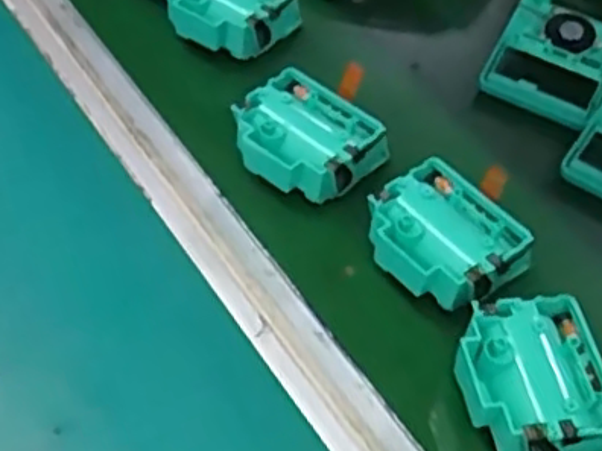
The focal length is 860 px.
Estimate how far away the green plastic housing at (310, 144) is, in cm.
50.6
